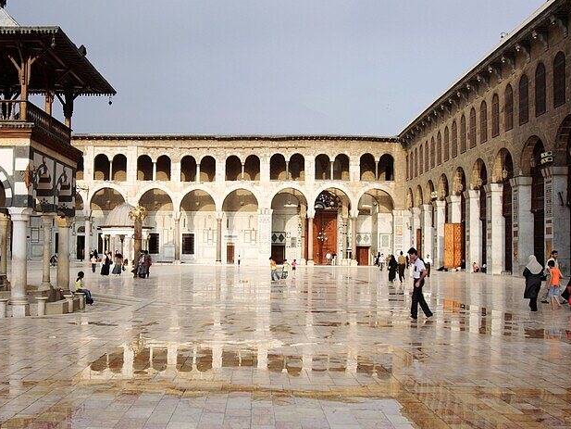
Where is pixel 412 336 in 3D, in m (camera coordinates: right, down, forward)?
(1.98, 1.92, 10.12)

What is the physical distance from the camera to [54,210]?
49.0 feet

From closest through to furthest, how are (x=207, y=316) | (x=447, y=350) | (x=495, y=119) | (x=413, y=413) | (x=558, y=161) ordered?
(x=413, y=413), (x=447, y=350), (x=207, y=316), (x=558, y=161), (x=495, y=119)

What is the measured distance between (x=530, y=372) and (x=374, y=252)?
43.0 metres

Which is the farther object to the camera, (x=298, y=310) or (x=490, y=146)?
(x=490, y=146)

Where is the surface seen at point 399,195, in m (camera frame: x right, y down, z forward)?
(8.36, -1.40, 48.00)

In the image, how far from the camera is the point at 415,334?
34.3 feet

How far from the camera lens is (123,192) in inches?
1848

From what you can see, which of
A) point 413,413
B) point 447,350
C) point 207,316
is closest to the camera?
point 413,413

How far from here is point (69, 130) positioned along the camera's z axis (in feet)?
54.2

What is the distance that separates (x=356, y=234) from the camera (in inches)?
1980

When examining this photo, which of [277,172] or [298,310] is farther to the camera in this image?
[277,172]

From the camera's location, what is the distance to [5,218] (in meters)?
16.9

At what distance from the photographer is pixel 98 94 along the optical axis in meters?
17.0

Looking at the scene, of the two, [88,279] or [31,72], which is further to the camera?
[88,279]

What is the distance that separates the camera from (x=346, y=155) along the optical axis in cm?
4851

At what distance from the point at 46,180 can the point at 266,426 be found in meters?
11.2

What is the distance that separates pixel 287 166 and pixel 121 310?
34725 millimetres

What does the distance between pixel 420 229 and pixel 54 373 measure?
1504 inches

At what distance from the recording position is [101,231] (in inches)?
1581

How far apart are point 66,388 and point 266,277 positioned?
23.4 meters

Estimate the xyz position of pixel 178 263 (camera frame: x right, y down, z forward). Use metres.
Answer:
(-7.84, 3.59, 46.63)

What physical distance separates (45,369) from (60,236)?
9837mm
